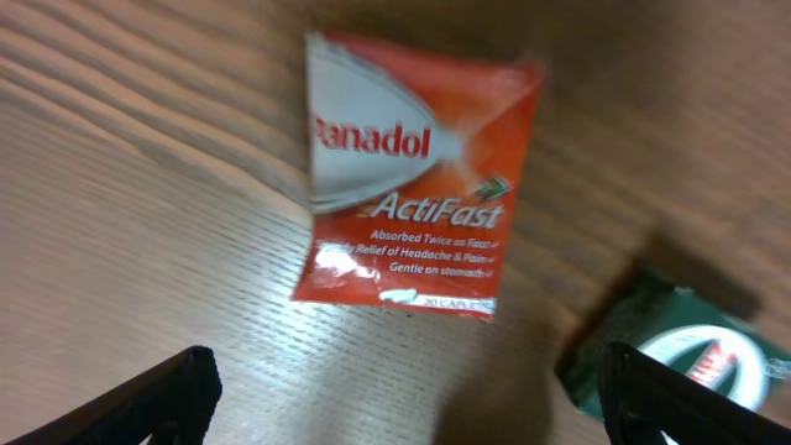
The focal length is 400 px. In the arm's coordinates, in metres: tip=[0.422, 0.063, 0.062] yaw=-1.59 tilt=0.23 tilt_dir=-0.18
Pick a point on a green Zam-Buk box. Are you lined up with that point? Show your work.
Green Zam-Buk box: pixel (660, 319)
Going straight down, the gripper lands at: (391, 296)
Offset right in the picture ~ 0.103 m
Offset up in the picture ~ -0.015 m
Picture right, in the arm's axes = (cos(yaw), sin(yaw)) = (cos(-1.59), sin(-1.59)) = (-0.019, -1.000)
Picture up, in the arm's axes = (-sin(yaw), cos(yaw)) = (1.000, -0.019)
Move = offset right * picture right + offset up * picture up = 0.103 * (-0.019, -1.000) + (-0.015) * (1.000, -0.019) = (-0.017, -0.103) m
Target = tip + move = (0.422, 0.063) + (-0.017, -0.103) = (0.405, -0.040) m
Distance to move = sqrt((-0.017)**2 + (-0.103)**2) = 0.104 m
Lined up (within 0.02 m)? 0.104 >= 0.02, so no
